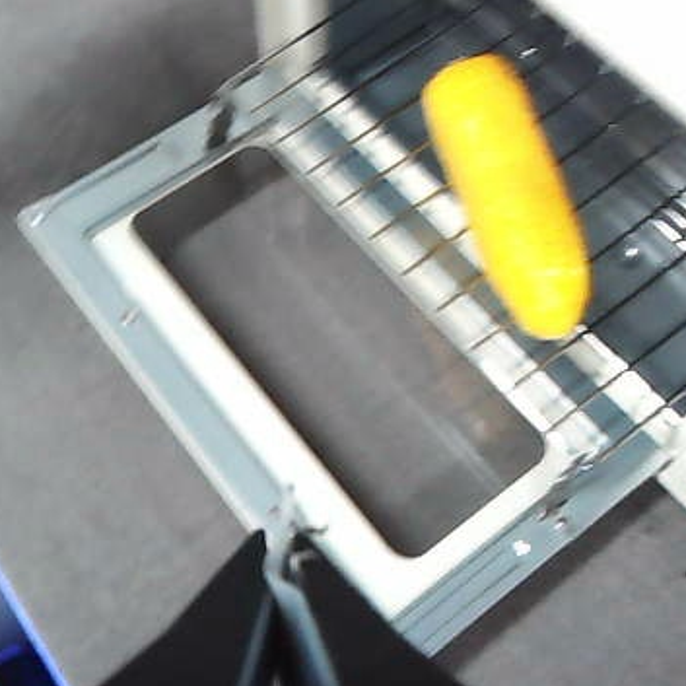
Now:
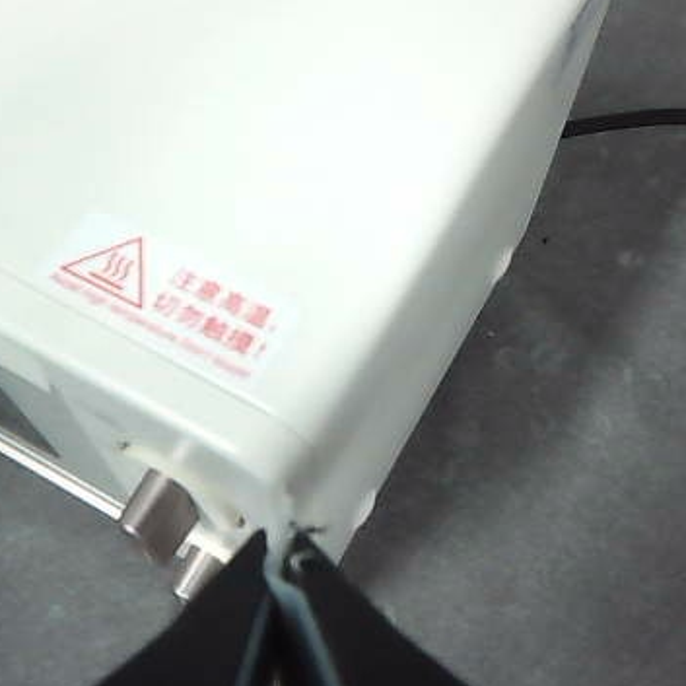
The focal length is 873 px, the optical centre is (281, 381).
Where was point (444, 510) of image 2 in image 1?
out of view
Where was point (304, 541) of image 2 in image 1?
on the gripper
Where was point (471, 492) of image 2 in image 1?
out of view
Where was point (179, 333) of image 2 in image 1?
out of view
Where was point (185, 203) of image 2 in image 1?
out of view
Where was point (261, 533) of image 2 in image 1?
on the gripper
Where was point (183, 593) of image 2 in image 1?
out of view
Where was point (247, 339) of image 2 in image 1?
out of view
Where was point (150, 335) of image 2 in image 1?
out of view
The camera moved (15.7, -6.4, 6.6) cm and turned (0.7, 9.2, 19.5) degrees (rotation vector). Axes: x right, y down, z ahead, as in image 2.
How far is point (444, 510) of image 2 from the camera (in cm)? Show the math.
In image 1: out of view, so can't triangulate
Estimated depth: about 37.6 cm
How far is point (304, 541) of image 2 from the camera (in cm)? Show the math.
In image 1: it moves with the camera, so can't triangulate
Estimated depth: about 12.3 cm
